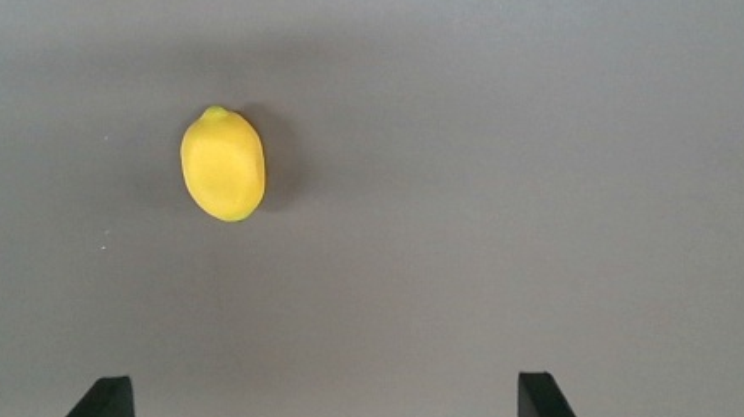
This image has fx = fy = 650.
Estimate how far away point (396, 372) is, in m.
0.578
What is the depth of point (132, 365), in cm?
58.4
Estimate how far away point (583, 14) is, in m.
0.498
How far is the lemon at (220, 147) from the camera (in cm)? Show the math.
Real span ≈ 8.9 cm
Endpoints: (217, 106), (228, 221)
Span in pixels = sqrt((228 - 217)^2 + (221 - 106)^2) = 116 px
Depth = focal length * real span / span in pixels = 650 * 8.9 / 116 = 49.9 cm
